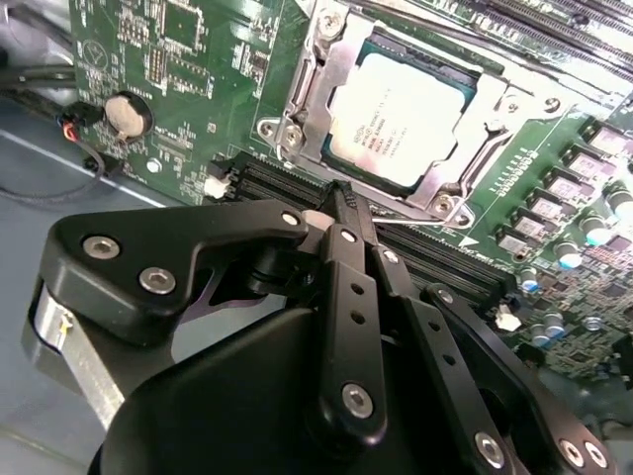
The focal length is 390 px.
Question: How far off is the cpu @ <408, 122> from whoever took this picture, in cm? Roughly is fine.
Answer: 15

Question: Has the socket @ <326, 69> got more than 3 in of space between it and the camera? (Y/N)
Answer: Y

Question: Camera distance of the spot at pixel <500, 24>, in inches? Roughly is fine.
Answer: 5

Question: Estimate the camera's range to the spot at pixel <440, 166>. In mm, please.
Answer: 155

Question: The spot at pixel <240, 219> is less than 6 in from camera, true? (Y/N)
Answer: Y

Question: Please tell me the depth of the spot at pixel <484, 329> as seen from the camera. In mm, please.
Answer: 114

